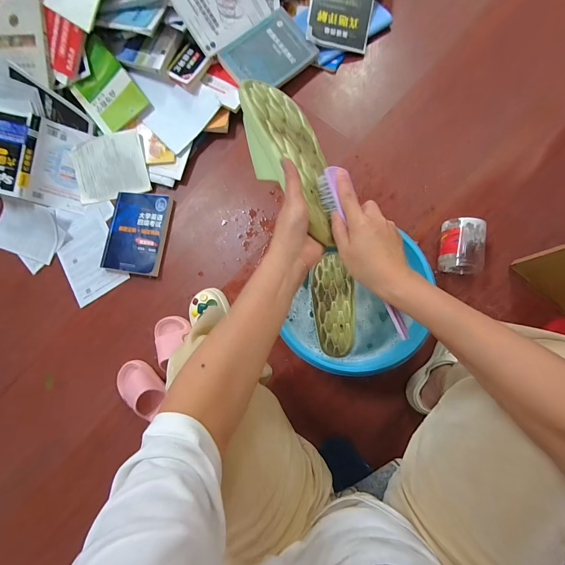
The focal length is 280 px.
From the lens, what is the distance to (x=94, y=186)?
0.94 meters

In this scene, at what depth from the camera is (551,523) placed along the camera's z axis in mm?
285

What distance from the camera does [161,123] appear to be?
0.89 metres

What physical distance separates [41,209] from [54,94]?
1.172 feet

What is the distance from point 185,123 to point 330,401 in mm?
938

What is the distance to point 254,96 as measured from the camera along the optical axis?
37.7 centimetres

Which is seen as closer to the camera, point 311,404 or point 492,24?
point 311,404

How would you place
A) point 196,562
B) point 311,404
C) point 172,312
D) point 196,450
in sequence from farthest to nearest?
point 172,312, point 311,404, point 196,450, point 196,562

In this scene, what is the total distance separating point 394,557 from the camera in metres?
0.33

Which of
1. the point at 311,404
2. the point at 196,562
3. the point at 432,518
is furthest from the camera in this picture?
the point at 311,404

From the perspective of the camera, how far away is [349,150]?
0.85 m

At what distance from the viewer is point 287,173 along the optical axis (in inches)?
13.56

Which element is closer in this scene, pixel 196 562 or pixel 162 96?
pixel 196 562

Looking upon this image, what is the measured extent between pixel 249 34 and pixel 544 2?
90.6cm

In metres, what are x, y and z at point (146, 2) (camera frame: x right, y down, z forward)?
(-0.387, -0.794, 0.803)

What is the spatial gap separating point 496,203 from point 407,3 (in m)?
0.73

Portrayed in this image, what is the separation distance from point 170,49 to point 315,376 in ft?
3.45

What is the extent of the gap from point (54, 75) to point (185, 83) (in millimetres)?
419

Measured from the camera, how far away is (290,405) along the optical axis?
763 millimetres

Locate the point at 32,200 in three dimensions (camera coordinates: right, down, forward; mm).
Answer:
(-795, -262, 901)

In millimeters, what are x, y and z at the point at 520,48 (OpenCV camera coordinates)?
(727, -714, 865)

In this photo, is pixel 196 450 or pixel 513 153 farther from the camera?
pixel 513 153

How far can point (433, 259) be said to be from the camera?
787 mm
